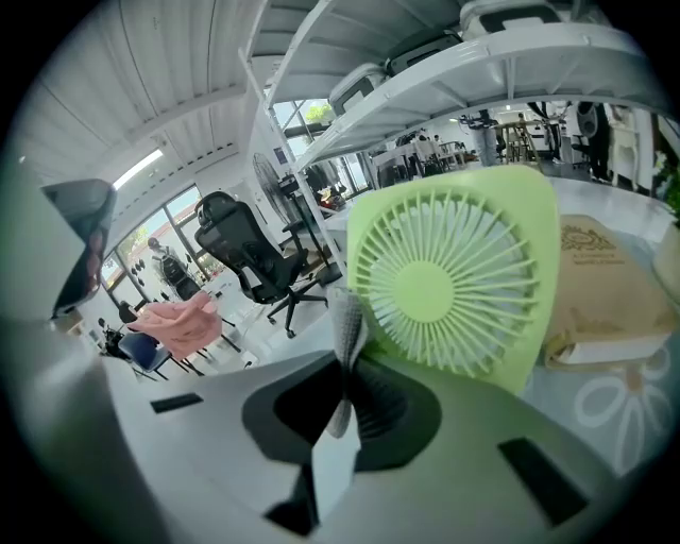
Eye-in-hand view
Give the 3D distance separating the light green square fan at (x=452, y=278) and the small grey-white cloth at (x=346, y=320). Answer in millimeters. Format: JSON
Answer:
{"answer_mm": 64}
Given the light green square fan at (x=452, y=278) and pixel (x=404, y=160), return the one farther from the camera. Format: JSON
Answer:
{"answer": "pixel (x=404, y=160)"}
Seen from the camera, which is farther off, pixel (x=330, y=265) or pixel (x=389, y=217)? Format: JSON
Answer:
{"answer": "pixel (x=330, y=265)"}
Please tell me the depth of the small grey-white cloth at (x=346, y=320) as seen from the camera. Answer in millimeters. Format: JSON
Answer:
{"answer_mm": 94}
Measure the straight-line distance from pixel (x=389, y=217) to pixel (x=404, y=160). Answer in millimeters. Format: JSON
Answer:
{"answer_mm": 3319}
From where this photo was taken, how far away is pixel (x=377, y=236)? Answer in millimeters. Format: JSON
Answer:
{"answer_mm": 106}
Estimate the true distance between pixel (x=419, y=256) and pixel (x=478, y=351). Answer in millimeters. Format: JSON
Answer:
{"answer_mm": 62}
